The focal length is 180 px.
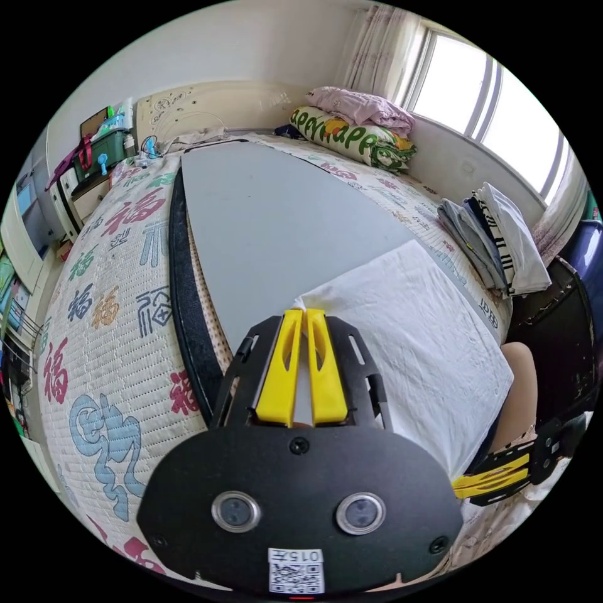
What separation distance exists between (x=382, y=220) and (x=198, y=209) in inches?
23.93

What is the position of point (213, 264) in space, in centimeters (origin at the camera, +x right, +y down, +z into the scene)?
(-18.9, -9.3, 33.1)

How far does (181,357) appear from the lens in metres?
0.25

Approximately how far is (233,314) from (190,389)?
143 millimetres

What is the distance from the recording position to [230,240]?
0.38 meters

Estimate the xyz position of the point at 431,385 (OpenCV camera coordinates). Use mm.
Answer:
(243, 147, 269)

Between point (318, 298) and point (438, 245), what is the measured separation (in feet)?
2.23

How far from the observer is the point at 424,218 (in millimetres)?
773

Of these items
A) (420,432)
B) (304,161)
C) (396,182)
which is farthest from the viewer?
(396,182)

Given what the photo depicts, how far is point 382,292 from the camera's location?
360mm

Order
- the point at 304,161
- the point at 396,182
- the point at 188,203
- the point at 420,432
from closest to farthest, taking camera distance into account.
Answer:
the point at 420,432 < the point at 188,203 < the point at 304,161 < the point at 396,182

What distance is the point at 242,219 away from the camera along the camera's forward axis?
0.42 m

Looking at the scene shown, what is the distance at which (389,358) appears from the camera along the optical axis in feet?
0.95

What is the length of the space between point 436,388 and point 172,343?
49.5cm

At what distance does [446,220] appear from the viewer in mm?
765

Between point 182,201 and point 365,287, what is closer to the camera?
point 365,287

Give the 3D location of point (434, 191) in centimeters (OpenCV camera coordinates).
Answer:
(151.0, -136.5, 144.9)

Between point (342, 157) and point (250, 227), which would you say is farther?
point (342, 157)

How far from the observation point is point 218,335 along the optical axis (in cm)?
26.9

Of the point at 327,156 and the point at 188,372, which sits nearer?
the point at 188,372

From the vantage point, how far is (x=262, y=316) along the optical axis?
0.29m

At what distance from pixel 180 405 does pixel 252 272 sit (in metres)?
0.27

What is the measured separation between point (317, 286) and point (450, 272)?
0.51 meters
